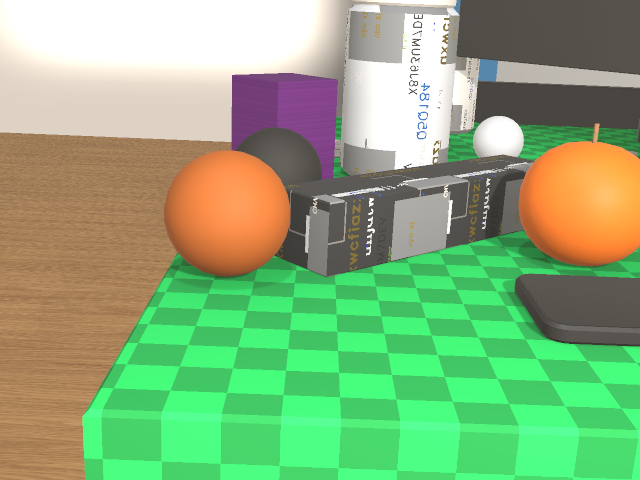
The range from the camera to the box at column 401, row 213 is 0.433 m.
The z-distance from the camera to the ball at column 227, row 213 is 0.371 m.
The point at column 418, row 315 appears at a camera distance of 0.365 m.
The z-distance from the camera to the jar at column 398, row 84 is 0.601 m.
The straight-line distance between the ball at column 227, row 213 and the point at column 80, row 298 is 2.083 m.
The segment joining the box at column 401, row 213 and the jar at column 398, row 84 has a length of 0.196 m.
